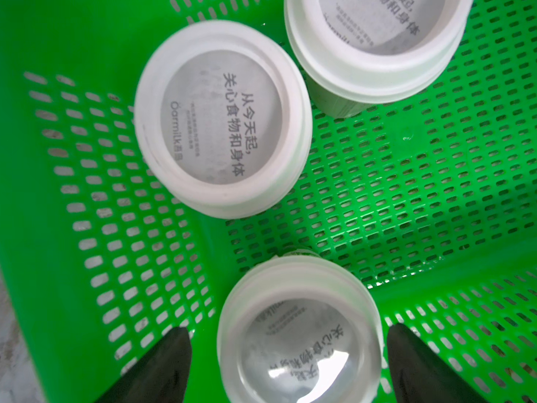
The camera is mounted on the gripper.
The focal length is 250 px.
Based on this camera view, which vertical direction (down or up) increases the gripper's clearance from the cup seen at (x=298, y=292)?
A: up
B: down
B: down

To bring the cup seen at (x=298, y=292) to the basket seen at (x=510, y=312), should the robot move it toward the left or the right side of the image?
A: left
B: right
B: right

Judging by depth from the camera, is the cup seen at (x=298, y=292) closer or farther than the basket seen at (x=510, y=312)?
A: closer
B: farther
A: closer

